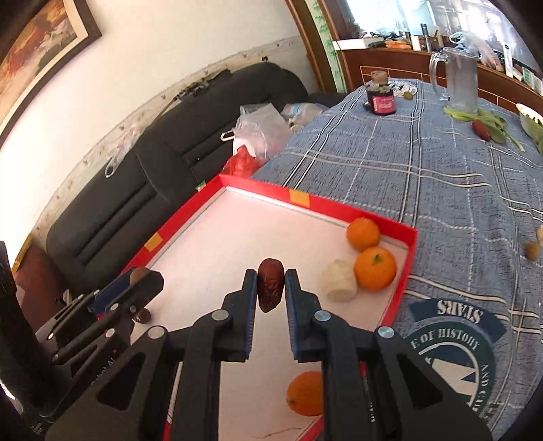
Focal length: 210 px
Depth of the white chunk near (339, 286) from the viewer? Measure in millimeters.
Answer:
140 mm
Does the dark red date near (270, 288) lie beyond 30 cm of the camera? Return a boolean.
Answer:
false
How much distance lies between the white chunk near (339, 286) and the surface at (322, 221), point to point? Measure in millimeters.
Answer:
85 mm
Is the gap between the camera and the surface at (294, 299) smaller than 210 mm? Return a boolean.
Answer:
true
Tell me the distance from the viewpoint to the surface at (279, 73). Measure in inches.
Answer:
39.6 in
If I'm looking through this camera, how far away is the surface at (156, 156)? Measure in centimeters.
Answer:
84.1 cm
